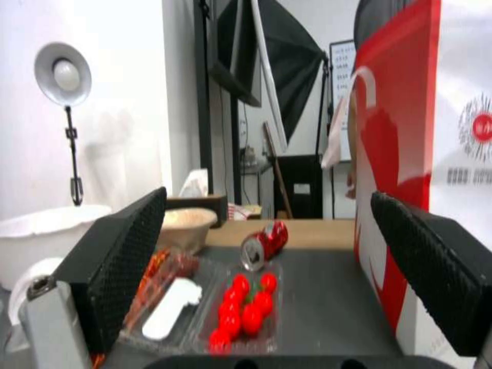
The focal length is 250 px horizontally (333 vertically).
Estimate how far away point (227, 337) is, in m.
0.293
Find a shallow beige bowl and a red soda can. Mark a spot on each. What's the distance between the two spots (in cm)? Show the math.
Shallow beige bowl: at (185, 228), depth ≈ 54.5 cm
Red soda can: at (264, 244), depth ≈ 51.4 cm
Difference across the image ≈ 17.2 cm
Depth difference = 54.5 - 51.4 = 3.1 cm
Distance = √(difference across the image² + depth difference²) = √(17.2² + 3.1²) = 17.5 cm
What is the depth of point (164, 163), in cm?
89.2
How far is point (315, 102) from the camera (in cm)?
267.2
